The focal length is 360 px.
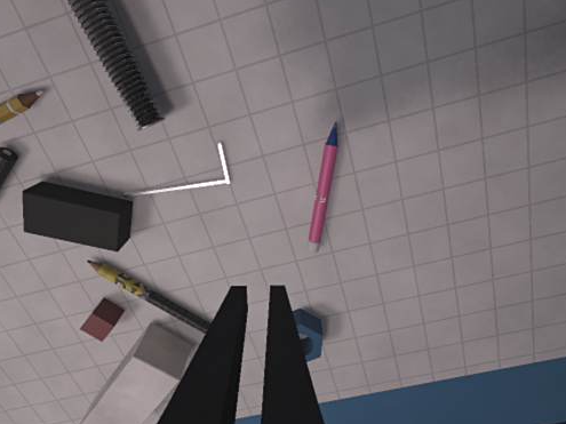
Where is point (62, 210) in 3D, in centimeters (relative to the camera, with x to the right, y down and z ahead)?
(-15.3, -0.1, 24.9)

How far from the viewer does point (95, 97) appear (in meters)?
0.241

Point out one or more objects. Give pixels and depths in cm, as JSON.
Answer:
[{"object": "hex key", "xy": [192, 184], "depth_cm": 26.2}, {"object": "pen", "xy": [323, 191], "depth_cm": 25.5}, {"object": "cube", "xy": [102, 319], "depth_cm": 28.9}, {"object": "bolt", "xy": [113, 54], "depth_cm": 21.1}, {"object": "box", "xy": [77, 216], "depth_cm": 25.0}, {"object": "nut", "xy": [311, 329], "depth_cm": 29.1}]

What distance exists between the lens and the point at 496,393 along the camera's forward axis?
344mm

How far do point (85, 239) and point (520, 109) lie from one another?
313 mm

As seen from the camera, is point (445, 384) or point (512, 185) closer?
point (512, 185)

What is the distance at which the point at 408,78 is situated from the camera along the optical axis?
0.234 m

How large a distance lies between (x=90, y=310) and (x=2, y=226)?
0.096 m

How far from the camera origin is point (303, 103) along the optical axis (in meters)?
0.241

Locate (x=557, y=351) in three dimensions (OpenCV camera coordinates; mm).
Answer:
(244, 124, 322)

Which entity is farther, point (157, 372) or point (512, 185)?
point (157, 372)

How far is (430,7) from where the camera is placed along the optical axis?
0.218m

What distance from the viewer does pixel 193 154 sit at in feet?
0.839

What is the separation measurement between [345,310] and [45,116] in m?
0.271

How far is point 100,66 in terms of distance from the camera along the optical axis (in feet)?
0.765

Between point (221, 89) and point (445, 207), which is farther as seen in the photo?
point (445, 207)

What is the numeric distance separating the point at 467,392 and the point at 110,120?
15.27 inches

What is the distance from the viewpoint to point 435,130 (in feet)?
0.810
